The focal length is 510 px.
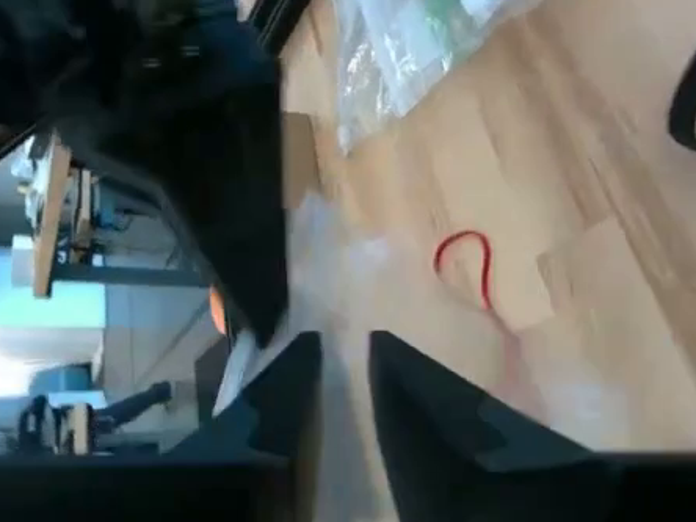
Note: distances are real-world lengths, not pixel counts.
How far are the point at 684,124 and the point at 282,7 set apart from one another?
1.338ft

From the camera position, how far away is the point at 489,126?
0.30 meters

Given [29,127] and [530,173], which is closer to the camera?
[29,127]

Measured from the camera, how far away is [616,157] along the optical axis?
23.8 cm

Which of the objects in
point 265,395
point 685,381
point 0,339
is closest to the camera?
point 265,395

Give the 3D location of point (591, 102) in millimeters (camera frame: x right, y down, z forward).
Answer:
(114, -75, 250)

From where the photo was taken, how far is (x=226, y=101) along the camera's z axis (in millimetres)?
139

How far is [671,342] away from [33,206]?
177.5 cm

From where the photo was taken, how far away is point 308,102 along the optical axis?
1.605 feet

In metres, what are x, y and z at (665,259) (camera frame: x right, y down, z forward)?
(0.129, -0.001, 0.218)

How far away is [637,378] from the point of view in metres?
0.22

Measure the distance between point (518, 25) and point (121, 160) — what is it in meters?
0.24

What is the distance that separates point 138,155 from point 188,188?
0.02 meters

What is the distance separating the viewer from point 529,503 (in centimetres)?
4.8

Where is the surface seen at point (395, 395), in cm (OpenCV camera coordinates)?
(0.8, 2.2, 8.4)

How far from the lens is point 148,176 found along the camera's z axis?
0.13 meters

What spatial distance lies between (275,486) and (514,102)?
0.935ft

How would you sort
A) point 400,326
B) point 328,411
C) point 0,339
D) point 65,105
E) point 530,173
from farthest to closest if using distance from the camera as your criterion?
point 0,339 > point 328,411 > point 400,326 > point 530,173 > point 65,105

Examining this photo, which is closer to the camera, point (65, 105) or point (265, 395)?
point (265, 395)

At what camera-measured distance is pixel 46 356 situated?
166.02 inches

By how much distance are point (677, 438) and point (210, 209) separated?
0.20m

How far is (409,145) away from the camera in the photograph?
1.174 ft

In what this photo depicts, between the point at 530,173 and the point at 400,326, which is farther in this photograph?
the point at 400,326
